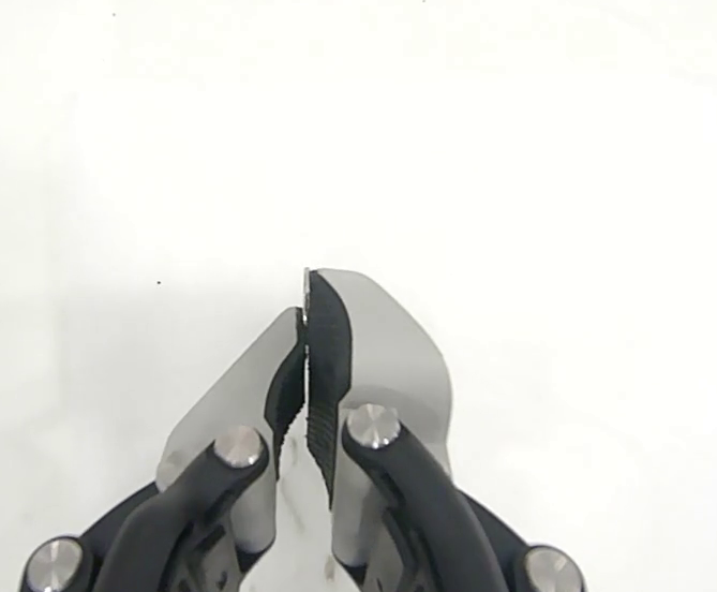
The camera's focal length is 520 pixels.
Find the depth of the spot at column 695, row 410. Give it in centimeters.
approximately 15.8 cm
Figure out whether the spot at column 42, row 572 or the spot at column 511, row 271 is nearer the camera.
the spot at column 42, row 572
Find the distance between the spot at column 198, row 520 and the spot at column 623, row 121. Give it in centimeters.
approximately 15.8 cm
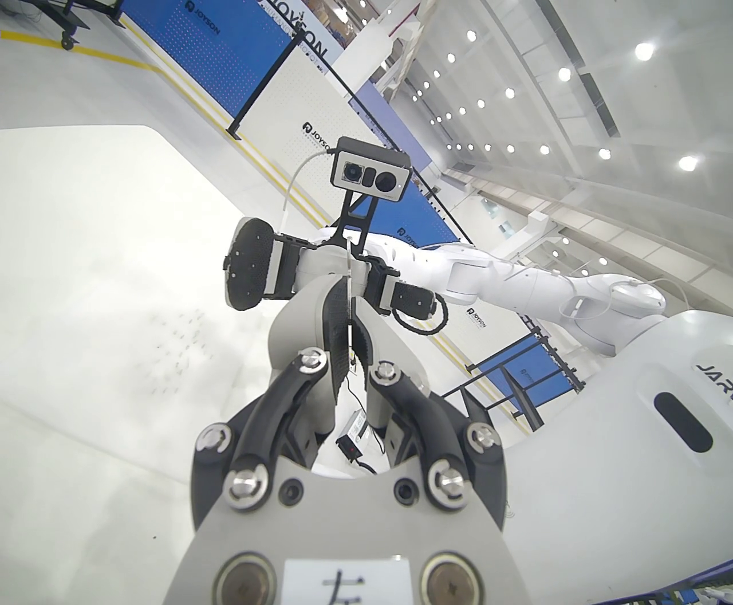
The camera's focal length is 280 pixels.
Find the depth of the spot at column 470, row 462. Give it in centimeters.
approximately 7.0 cm
Figure out whether the spot at column 194, row 27 or the spot at column 407, row 368 is nearer the camera.
the spot at column 407, row 368
Find the distance between the spot at column 312, row 255 and the spot at column 407, row 368. Give it in centimeters.
approximately 15.4 cm
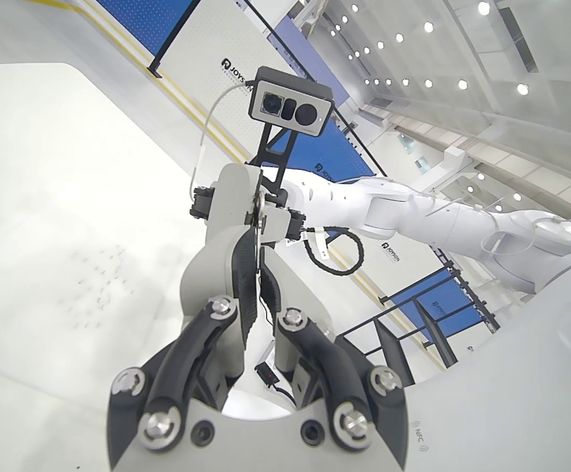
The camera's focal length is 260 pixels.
Find the depth of the spot at column 490, row 428. Give it in centimeters.
approximately 30.3 cm
Figure out whether the spot at column 241, row 160 or the spot at column 465, row 213 is nearer the camera.
the spot at column 465, row 213
Find the distance between the spot at column 465, row 213 and the spot at column 217, row 68. Give it in centimeters.
approximately 289.9 cm
